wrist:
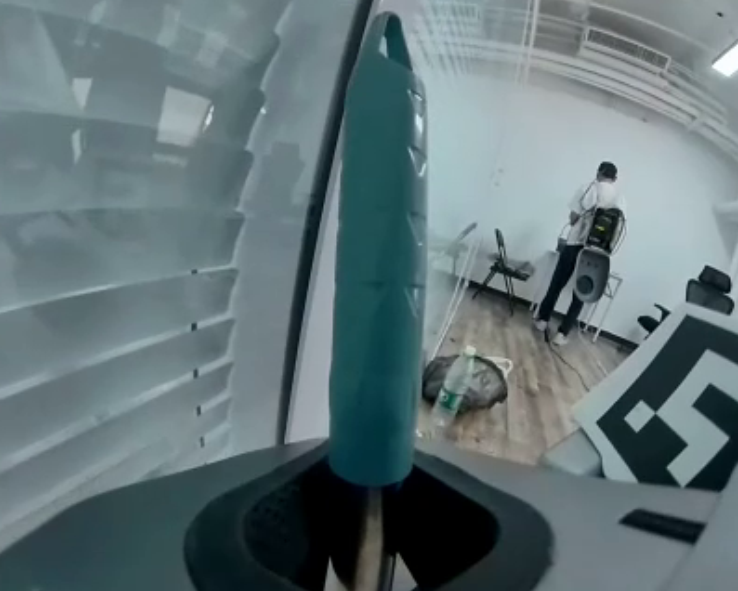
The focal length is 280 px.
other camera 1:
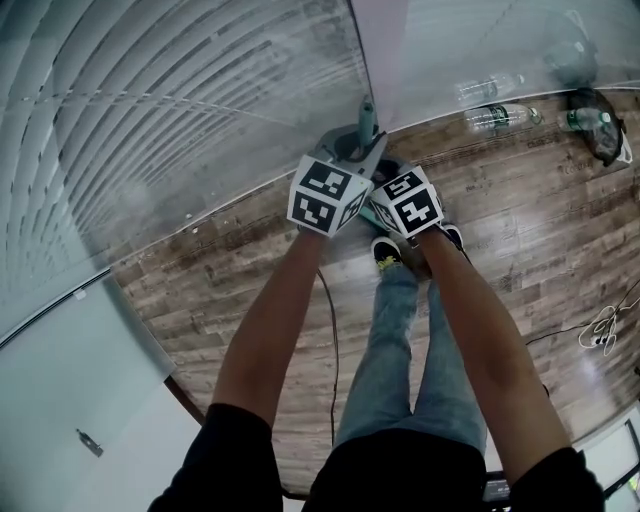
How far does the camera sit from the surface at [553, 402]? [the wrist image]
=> 132 centimetres.
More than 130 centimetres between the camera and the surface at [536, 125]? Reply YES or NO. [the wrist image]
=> YES.
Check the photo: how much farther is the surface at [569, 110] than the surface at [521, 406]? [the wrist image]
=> 135 centimetres.
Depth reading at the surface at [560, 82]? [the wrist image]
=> 252 centimetres.
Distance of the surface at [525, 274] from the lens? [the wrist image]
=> 273 centimetres.
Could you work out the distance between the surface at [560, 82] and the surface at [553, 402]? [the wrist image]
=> 358 centimetres.
